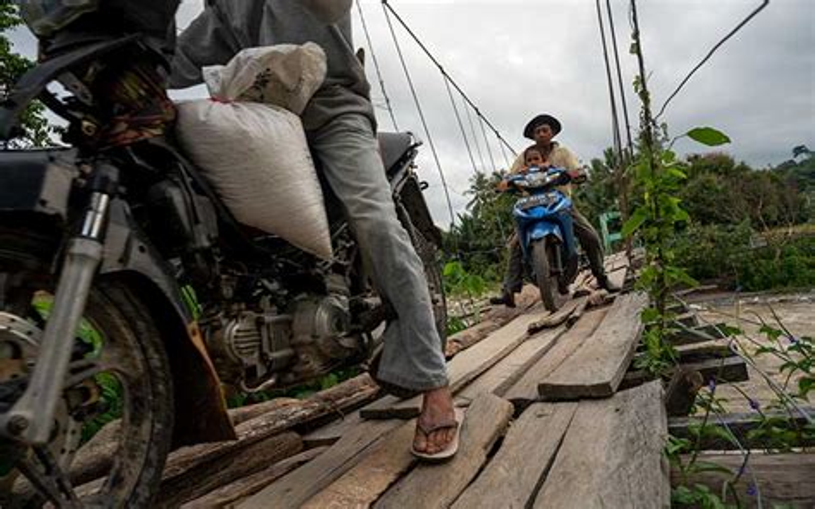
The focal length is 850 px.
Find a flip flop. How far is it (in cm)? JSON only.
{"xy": [435, 429], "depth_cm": 236.6}
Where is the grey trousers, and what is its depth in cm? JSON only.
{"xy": [384, 251], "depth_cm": 247.3}
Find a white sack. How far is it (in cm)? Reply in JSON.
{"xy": [258, 152], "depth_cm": 215.6}
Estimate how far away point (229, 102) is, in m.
2.177
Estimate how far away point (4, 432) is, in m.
1.615
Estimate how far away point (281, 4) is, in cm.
249.2
